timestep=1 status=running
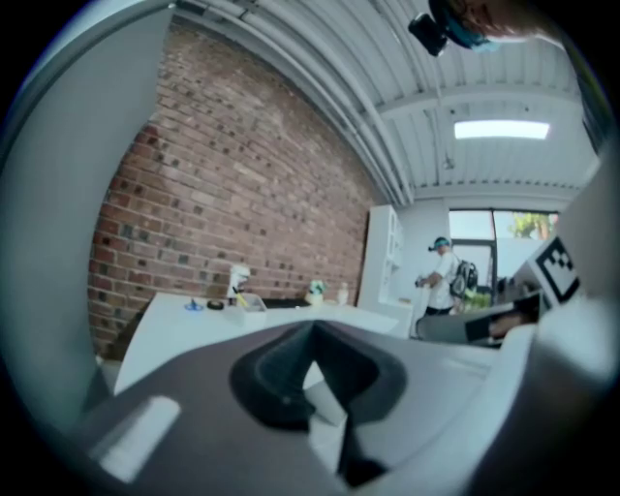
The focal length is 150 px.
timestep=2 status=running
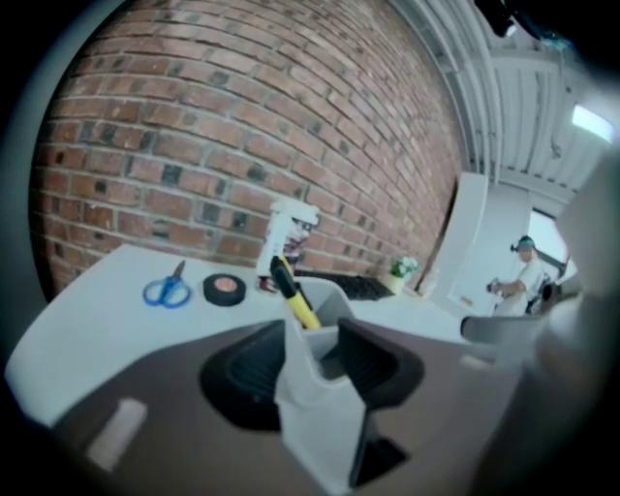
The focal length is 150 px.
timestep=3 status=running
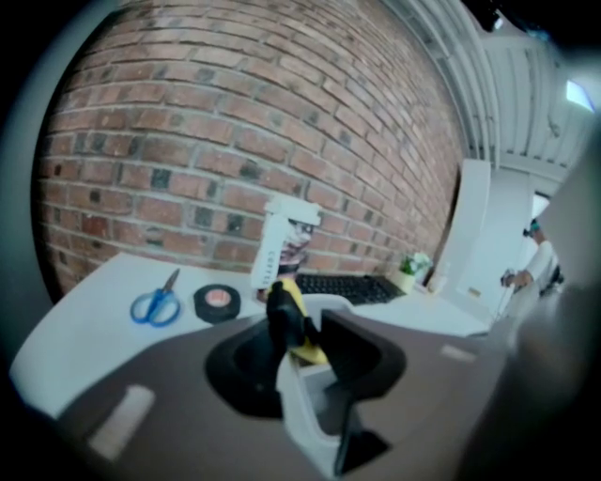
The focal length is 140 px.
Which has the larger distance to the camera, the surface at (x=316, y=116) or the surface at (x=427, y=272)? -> the surface at (x=427, y=272)
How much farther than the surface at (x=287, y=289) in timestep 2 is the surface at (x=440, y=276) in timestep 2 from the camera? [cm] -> approximately 88 cm
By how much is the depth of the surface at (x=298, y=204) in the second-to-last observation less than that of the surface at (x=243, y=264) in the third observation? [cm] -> 8 cm
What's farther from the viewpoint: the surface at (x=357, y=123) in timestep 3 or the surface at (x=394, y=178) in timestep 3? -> the surface at (x=394, y=178) in timestep 3
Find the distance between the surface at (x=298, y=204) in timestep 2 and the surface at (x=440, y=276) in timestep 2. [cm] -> approximately 139 cm
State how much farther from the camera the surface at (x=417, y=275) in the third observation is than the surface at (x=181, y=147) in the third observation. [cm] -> approximately 22 cm
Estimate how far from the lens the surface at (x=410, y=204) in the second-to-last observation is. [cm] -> approximately 64 cm
